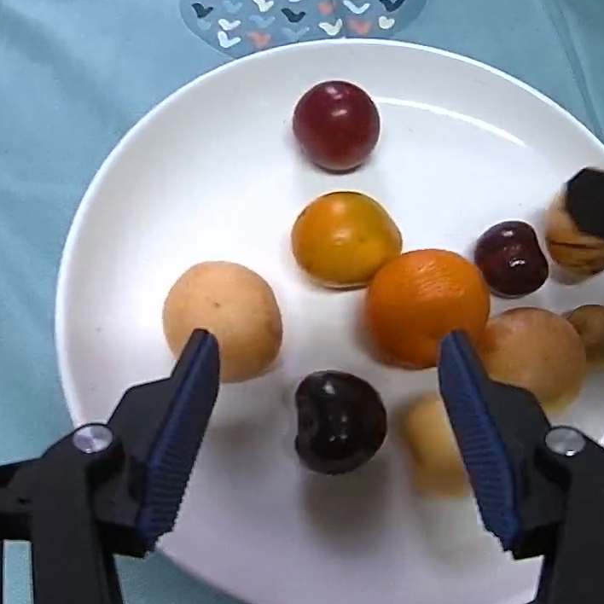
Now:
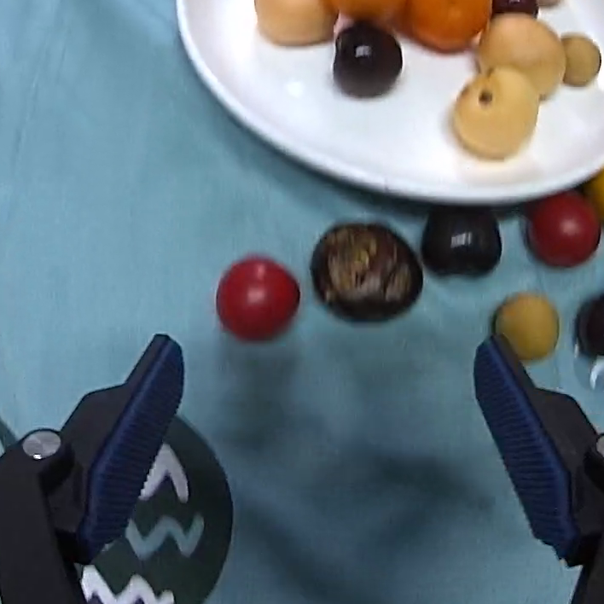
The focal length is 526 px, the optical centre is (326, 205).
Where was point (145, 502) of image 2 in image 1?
out of view
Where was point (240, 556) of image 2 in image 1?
out of view
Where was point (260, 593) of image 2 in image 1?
out of view
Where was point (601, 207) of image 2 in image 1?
out of view
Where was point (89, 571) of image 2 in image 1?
out of view
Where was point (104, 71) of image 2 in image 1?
out of view
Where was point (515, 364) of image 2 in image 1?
on the gripper
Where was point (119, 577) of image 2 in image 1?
out of view
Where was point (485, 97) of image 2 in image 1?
hidden
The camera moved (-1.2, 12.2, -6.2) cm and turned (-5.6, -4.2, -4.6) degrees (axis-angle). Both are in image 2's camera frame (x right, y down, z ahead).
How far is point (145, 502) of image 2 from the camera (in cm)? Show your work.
Same point in image 1: out of view, so can't triangulate
Depth by eye ≈ 16.0 cm
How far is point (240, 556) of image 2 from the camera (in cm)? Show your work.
Same point in image 1: out of view, so can't triangulate
Depth by eye ≈ 15.4 cm
